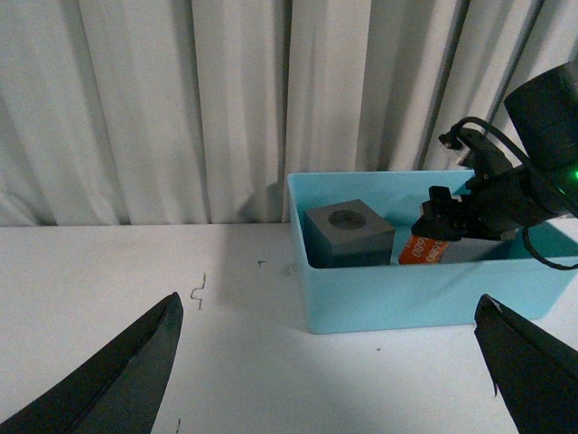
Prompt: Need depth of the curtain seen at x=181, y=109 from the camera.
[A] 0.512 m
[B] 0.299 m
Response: A

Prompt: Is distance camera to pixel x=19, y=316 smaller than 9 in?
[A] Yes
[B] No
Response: B

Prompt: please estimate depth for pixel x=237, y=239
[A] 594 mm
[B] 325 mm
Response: A

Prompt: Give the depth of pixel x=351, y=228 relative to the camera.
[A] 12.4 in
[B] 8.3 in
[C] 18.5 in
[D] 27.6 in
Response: C

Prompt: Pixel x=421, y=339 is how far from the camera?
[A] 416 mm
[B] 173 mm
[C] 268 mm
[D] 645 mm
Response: A

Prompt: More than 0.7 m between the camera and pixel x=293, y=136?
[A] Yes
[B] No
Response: B

